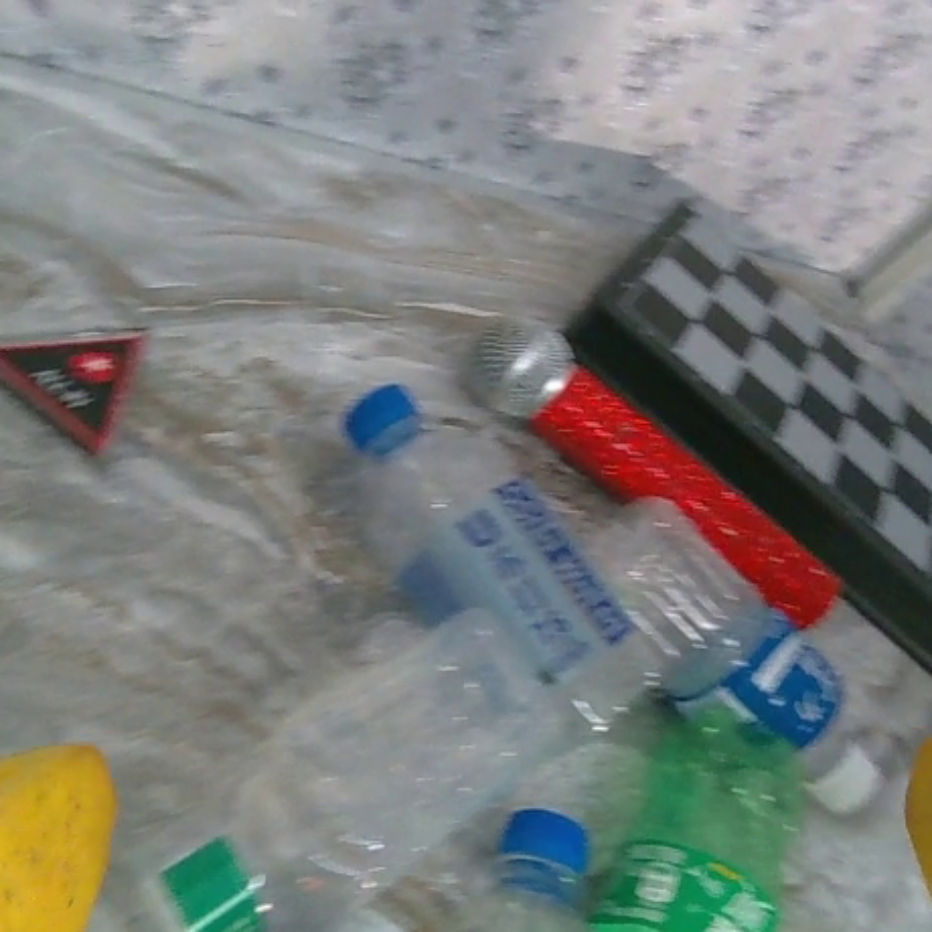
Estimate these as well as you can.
Prompt: Suppose the green bottle @ x=693, y=882 was accidentally set down in the red-and-black triangle's spot. To return it, should it go right or left in this view?
A. right B. left
Response: A. right

Prompt: Would the red-and-black triangle survive a crop that discards everything to the left of the gripper?
A. yes B. no
Response: B. no

Prompt: Passing an item from the spot of the green bottle @ x=693, y=882 to the spot of the blue cap @ x=546, y=835, which image direction does it move: left or right?
A. left B. right
Response: A. left

Prompt: Which of the green bottle @ x=693, y=882 or the red-and-black triangle survives longer if the picture is cropped downward from its top?
A. the red-and-black triangle B. the green bottle
Response: B. the green bottle

